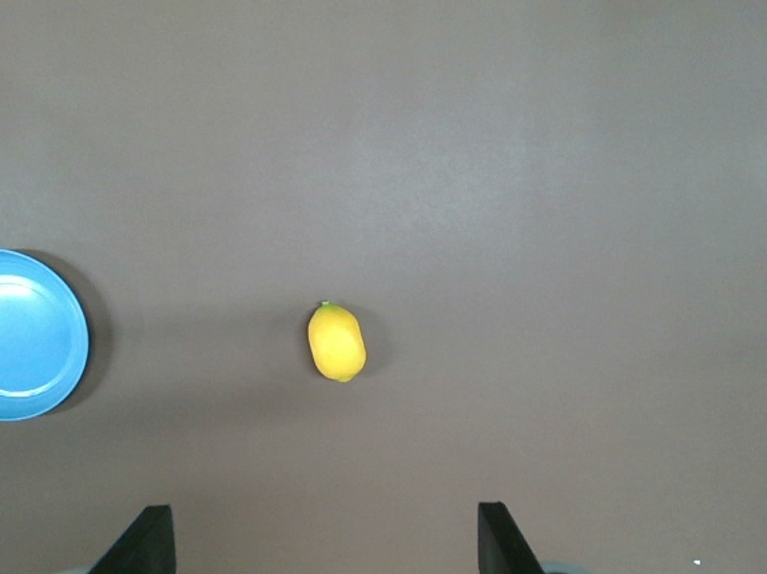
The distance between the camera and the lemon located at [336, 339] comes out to 550 millimetres.
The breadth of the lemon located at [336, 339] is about 57 millimetres.
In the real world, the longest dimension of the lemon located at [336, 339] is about 89 millimetres.
